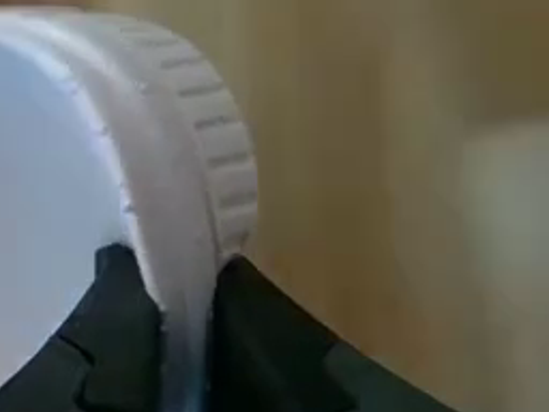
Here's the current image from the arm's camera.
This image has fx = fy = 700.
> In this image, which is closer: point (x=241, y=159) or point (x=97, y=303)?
Point (x=97, y=303)
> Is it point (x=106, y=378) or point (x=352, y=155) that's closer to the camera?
Point (x=106, y=378)
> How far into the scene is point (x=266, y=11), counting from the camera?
0.201m
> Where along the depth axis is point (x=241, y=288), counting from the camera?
0.091m
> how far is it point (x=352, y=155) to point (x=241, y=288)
0.099m
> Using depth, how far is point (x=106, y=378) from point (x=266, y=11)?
0.155m
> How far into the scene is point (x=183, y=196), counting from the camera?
0.095m
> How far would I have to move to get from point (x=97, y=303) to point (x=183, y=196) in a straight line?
0.021m
